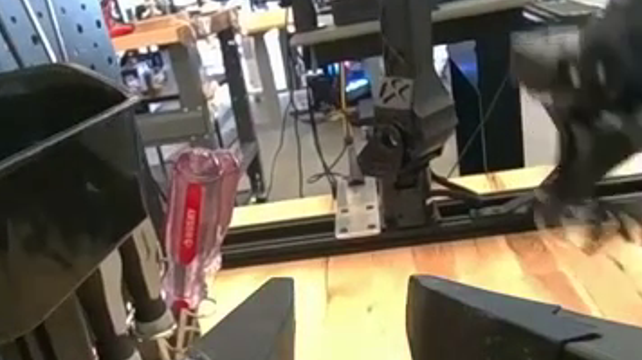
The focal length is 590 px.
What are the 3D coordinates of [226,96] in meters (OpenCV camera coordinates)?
(-0.435, -0.382, 2.684)

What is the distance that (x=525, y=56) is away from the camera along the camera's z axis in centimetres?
43.0

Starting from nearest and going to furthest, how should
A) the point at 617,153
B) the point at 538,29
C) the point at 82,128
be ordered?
the point at 82,128 < the point at 617,153 < the point at 538,29

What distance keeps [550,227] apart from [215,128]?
1734 mm

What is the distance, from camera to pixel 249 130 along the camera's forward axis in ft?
9.07

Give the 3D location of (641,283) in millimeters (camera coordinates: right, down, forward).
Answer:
(279, 91, 510)

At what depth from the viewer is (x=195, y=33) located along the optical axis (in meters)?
2.06

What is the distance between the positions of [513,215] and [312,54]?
2.001 feet

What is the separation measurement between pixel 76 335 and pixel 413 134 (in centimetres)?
42.4

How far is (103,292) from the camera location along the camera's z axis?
10.84 inches

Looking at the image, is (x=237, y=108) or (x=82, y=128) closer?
(x=82, y=128)

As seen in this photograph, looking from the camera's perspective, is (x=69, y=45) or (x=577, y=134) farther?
(x=577, y=134)

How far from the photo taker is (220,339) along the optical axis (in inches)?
2.96

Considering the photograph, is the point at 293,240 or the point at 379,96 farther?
the point at 293,240

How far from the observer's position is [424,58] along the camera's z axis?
0.58 metres

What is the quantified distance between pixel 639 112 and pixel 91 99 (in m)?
0.37

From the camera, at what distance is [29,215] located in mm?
132

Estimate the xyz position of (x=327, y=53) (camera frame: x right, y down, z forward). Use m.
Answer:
(0.011, -0.241, 1.125)

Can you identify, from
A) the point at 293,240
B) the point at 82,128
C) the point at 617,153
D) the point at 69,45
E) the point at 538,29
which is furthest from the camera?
the point at 538,29

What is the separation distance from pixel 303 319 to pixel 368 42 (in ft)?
2.24

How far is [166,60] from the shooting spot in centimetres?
215.9

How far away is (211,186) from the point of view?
316mm

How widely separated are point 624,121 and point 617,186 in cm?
28.0
